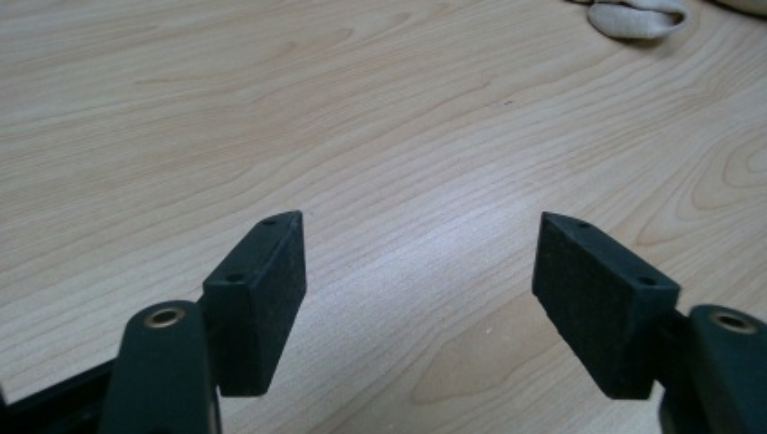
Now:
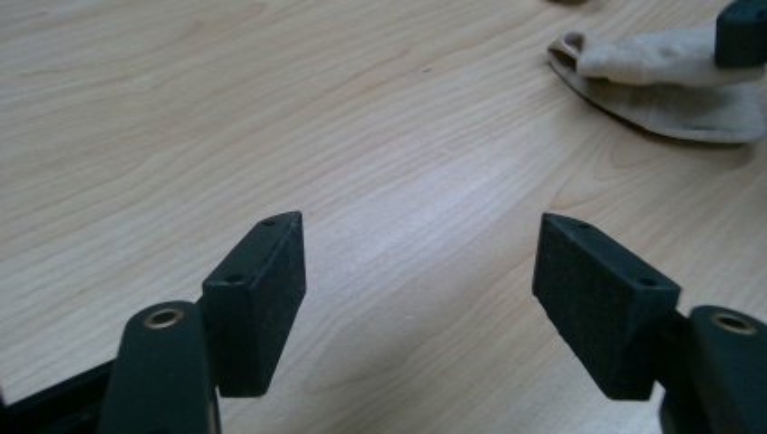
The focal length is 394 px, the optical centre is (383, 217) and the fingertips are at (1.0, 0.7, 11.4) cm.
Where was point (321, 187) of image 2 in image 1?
[416, 206]
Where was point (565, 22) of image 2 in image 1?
[638, 64]
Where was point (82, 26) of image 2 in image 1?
[188, 40]
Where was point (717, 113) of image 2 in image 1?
out of view
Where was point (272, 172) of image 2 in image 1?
[369, 189]
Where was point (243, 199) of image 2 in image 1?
[343, 213]
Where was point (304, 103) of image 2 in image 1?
[396, 126]
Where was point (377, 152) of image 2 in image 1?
[467, 177]
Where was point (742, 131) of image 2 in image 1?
out of view
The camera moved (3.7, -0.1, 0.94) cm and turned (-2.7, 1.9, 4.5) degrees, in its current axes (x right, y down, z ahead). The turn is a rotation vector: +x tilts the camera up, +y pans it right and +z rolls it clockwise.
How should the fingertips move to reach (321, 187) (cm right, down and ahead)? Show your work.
Match in image 1: (416, 206)
Lens distortion: small
Without the rotation = (416, 206) rotated by (2.7, -1.9, -4.5) degrees = (401, 185)
Disparity in x = 401 - 321 = 80 px
Pixels from centre = 401 - 383 = 18 px
Depth = (focal length * move right - pixels from centre * move ahead) / disparity = (394 * 3.7 - 18 * 0.94) / 80 = (1457.8 - 16.92) / 80 = 1440.88 / 80 = 18.0 cm
Right of the camera = (x - centre x) * depth / focal length = (321 - 383) * 18.0 / 394 = -2.8 cm
Down from the camera = (y - centre y) * depth / focal length = (187 - 217) * 18.0 / 394 = -1.4 cm
From the fingertips = (right, down, depth) - fingertips = (-2.8, -1.4, 18.0) - (1.0, 0.7, 11.4) = (-3.8, -2.1, 6.6) cm
Would closing now pinch that exact spot? no
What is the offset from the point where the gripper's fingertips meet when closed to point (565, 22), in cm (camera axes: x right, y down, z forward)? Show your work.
Match in image 1: (638, 64)
Lens distortion: small
Without the rotation = (638, 64) rotated by (2.7, -1.9, -4.5) degrees = (611, 26)
Disparity in x = 611 - 565 = 46 px
Pixels from centre = 611 - 383 = 228 px
Depth = (focal length * move right - pixels from centre * move ahead) / disparity = (394 * 3.7 - 228 * 0.94) / 46 = (1457.8 - 214.32) / 46 = 1243.48 / 46 = 27.0 cm
Right of the camera: about 12.6 cm
Down from the camera: about -13.5 cm
From the fingertips = (right, down, depth) - fingertips = (12.6, -13.5, 27.0) - (1.0, 0.7, 11.4) = (11.6, -14.2, 15.6) cm
Would closing now pinch that exact spot? no
